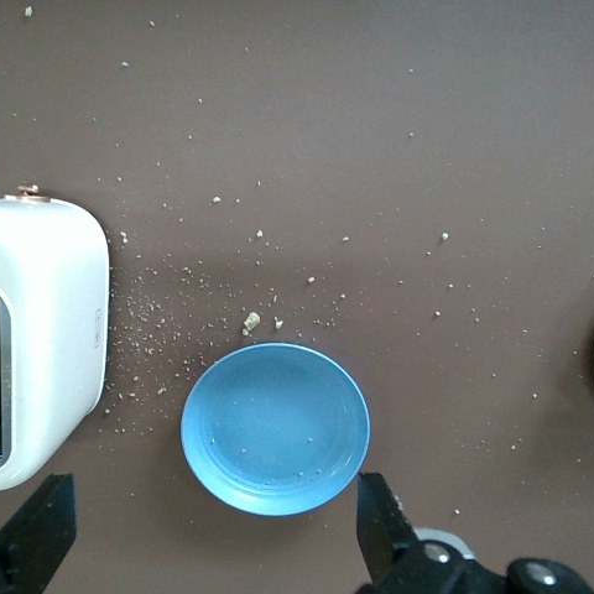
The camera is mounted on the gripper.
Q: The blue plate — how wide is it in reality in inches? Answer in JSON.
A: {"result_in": 7.7}
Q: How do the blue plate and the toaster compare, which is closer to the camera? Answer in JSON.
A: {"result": "toaster"}
